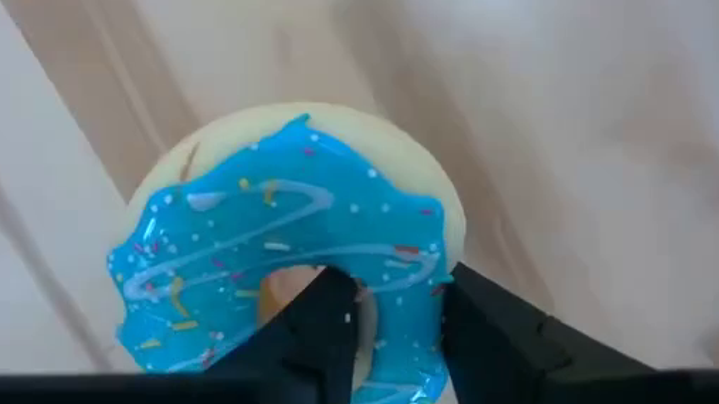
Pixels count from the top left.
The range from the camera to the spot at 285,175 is three inches.
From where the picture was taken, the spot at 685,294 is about six inches away.
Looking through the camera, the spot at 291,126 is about three inches away.
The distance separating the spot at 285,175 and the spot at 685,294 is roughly five inches.
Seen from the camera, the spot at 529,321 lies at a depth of three inches.
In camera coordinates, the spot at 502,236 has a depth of six inches.
